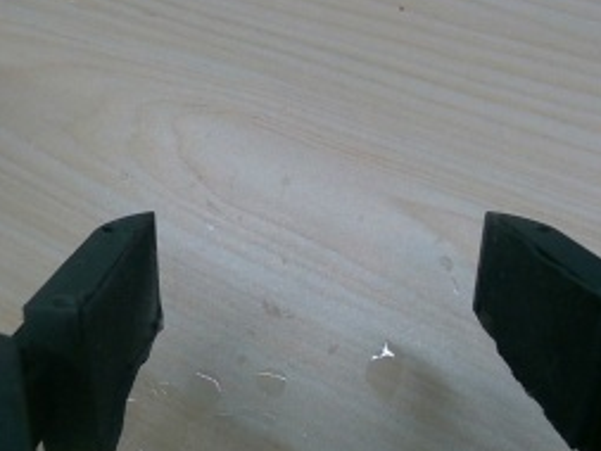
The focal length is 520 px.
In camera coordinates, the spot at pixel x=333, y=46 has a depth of 181 millimetres.
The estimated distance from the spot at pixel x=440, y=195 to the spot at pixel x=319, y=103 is 49 millimetres.
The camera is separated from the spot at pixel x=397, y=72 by 176 millimetres.
